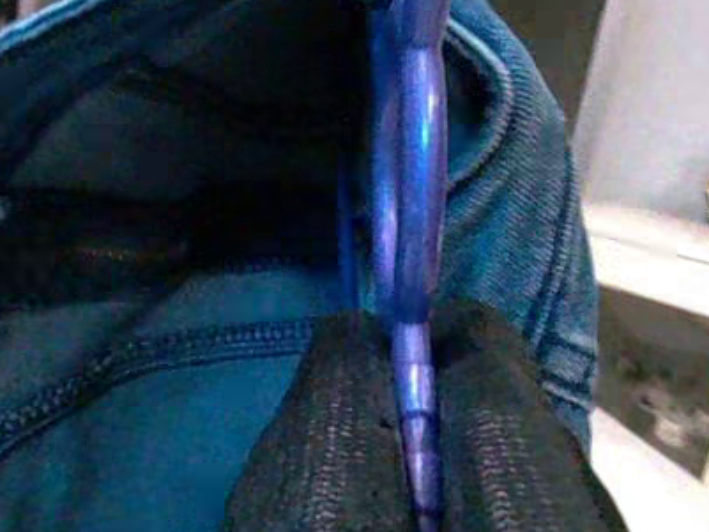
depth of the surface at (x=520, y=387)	2.8 in
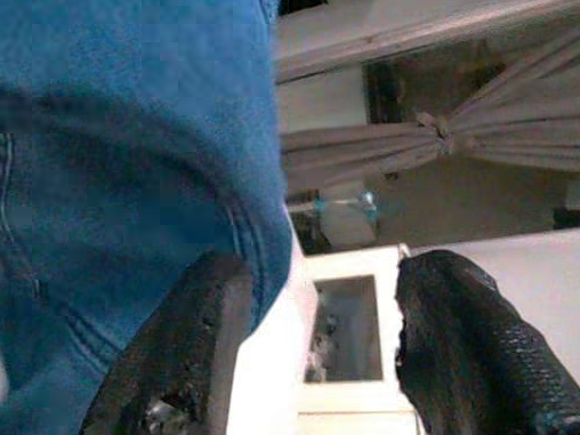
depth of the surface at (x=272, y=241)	4.6 in
